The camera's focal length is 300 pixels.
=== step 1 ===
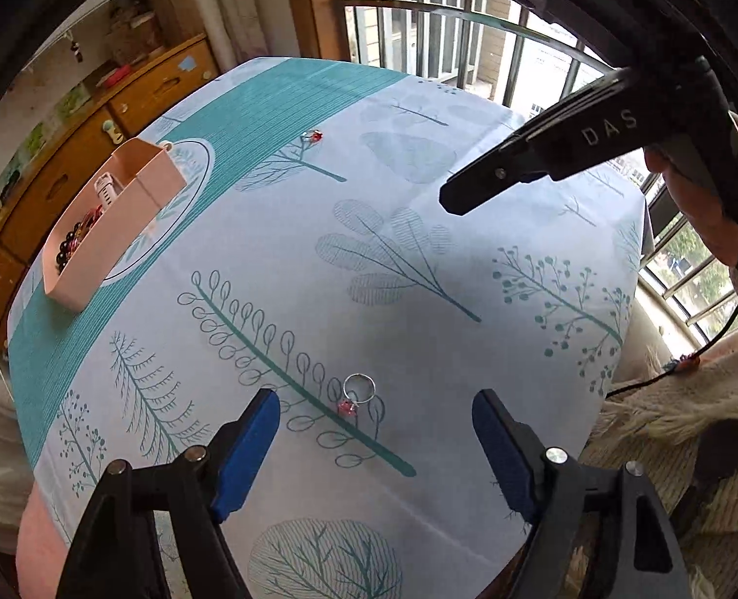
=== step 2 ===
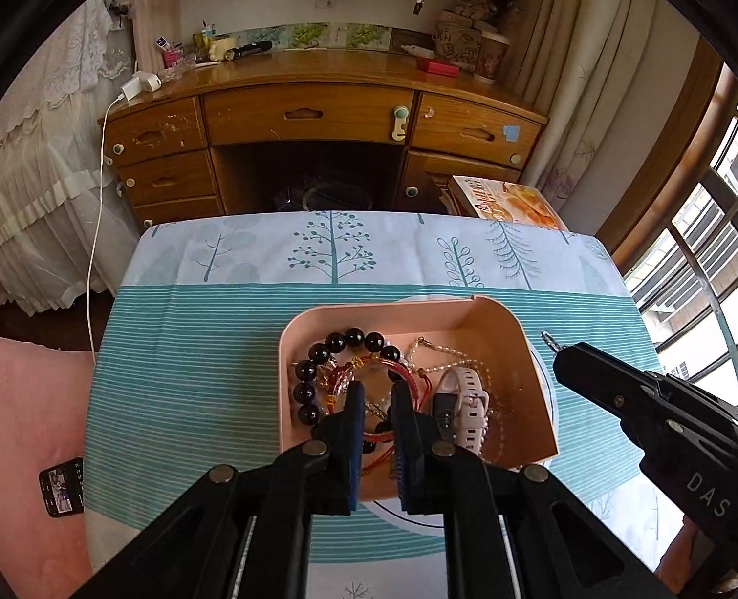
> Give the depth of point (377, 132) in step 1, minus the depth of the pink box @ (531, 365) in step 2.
5.3 centimeters
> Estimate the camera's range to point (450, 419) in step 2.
19.4 centimeters
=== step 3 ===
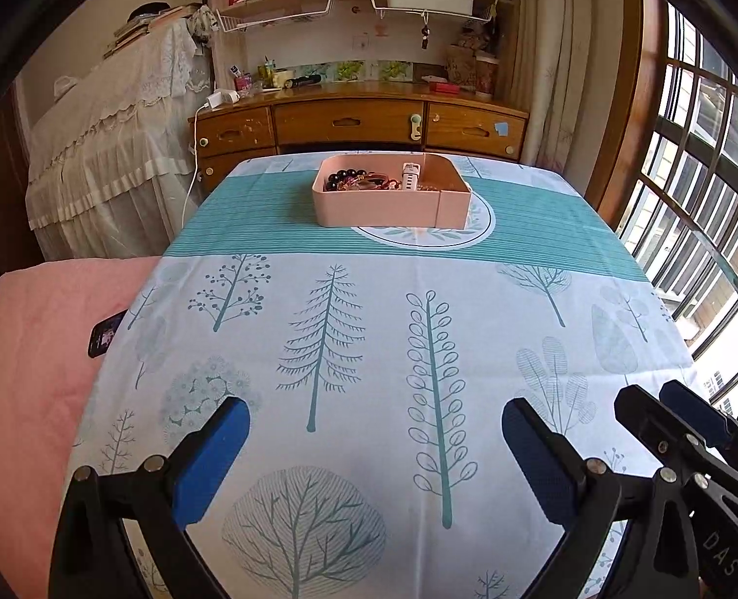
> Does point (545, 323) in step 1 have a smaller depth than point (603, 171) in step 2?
yes
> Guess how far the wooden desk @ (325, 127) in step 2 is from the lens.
61.8 centimeters
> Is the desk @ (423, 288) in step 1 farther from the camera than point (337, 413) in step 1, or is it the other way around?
the desk @ (423, 288) in step 1
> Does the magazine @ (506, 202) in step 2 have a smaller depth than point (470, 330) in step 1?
no
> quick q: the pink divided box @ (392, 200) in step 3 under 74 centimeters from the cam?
yes
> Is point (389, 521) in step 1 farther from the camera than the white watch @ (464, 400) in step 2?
no
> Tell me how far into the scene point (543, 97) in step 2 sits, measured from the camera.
55.8 centimeters
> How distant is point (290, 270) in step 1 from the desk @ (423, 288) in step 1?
8.4 centimeters
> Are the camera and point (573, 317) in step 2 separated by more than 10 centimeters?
yes
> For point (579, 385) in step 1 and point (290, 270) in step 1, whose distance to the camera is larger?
point (290, 270) in step 1
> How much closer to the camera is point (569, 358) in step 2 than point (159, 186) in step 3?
79.1 centimeters
